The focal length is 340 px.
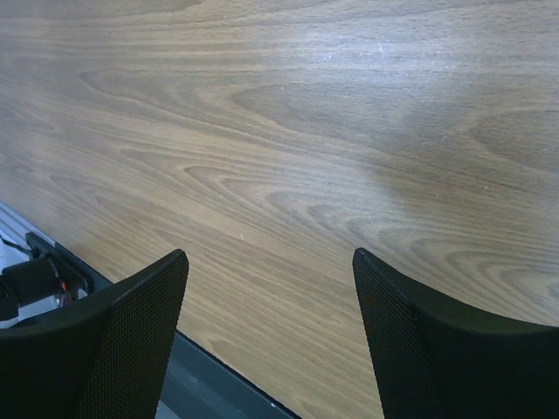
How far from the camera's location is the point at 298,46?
0.687 feet

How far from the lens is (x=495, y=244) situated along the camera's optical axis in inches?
6.85

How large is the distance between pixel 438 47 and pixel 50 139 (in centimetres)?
46.7

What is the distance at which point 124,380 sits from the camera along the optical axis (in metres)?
0.091

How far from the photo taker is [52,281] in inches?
19.79

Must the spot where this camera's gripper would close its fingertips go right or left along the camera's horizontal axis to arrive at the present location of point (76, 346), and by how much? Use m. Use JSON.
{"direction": "left", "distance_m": 0.037}

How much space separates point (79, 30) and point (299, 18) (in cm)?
26.1

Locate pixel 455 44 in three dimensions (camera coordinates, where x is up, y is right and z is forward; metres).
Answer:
(0.080, 0.083, 0.163)

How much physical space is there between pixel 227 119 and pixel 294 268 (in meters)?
0.122

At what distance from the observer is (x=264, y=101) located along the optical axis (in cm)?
23.4

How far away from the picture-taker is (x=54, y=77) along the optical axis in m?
0.394

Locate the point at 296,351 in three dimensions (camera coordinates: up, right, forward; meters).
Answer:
(-0.113, 0.012, 0.276)

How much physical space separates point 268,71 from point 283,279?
0.495ft

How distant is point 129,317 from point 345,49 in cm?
17.5

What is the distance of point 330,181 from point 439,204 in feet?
0.218

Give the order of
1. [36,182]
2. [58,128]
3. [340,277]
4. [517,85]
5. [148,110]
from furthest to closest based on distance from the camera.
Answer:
[36,182], [58,128], [148,110], [340,277], [517,85]

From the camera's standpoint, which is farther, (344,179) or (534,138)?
(344,179)

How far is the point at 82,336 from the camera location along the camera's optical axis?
7.2cm

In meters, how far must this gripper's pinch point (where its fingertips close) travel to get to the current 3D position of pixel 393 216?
0.091

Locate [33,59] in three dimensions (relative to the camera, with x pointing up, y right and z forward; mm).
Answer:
(184, -302, 412)

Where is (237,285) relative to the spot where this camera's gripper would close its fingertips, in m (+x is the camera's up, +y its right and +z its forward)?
(-0.044, -0.033, 0.148)

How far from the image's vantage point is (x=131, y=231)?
0.379m

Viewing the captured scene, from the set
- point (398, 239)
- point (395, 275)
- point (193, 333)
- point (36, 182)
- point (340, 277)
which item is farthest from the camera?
point (36, 182)

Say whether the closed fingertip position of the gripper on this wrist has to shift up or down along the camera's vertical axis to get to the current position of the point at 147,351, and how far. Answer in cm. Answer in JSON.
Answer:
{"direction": "down", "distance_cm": 2.4}

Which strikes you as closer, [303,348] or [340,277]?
[340,277]

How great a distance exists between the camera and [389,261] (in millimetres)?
210

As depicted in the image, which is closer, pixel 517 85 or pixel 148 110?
pixel 517 85
